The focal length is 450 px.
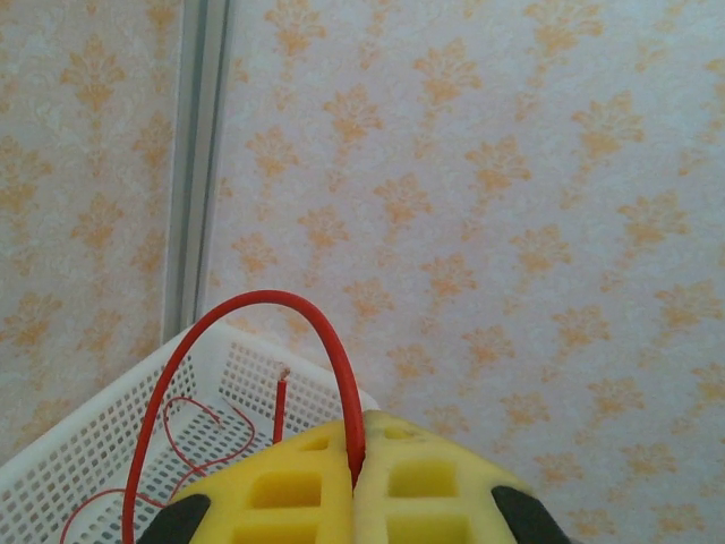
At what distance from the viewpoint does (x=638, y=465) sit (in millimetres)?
501

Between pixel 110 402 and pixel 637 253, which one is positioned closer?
pixel 637 253

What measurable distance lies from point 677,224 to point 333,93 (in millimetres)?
330

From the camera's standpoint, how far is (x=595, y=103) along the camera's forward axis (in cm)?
36.4

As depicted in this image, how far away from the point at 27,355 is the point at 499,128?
1.463 feet

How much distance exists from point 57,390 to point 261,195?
0.274 m

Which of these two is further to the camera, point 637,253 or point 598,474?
point 598,474

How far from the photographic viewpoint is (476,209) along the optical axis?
0.429 meters

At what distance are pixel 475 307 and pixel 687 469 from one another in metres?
0.298

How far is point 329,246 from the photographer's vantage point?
0.493 metres

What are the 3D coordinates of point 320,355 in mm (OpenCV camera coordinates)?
(-47, 103, 561)

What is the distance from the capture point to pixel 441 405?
54.3 centimetres

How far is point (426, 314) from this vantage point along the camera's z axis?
1.626 feet

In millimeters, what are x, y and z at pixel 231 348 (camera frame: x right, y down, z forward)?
(-162, 97, 574)

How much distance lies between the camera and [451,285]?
472 millimetres

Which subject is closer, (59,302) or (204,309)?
(59,302)

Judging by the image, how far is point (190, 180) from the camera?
0.467 metres

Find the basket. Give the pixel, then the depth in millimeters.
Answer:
[102, 453], 454 millimeters
